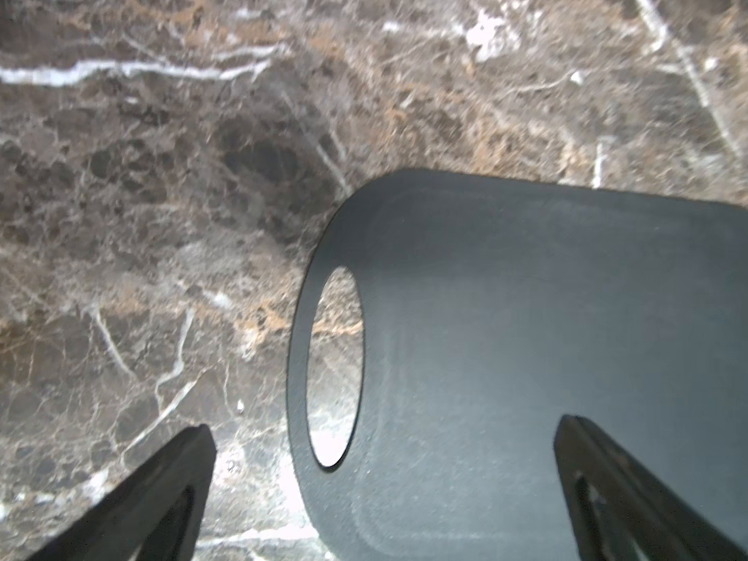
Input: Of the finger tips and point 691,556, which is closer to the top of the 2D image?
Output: the finger tips
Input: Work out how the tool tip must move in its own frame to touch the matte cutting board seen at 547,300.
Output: 0.104 m to the right, 0.033 m down, 0.108 m forward
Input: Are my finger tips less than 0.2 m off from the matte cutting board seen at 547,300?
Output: yep
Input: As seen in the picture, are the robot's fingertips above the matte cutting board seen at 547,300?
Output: nope
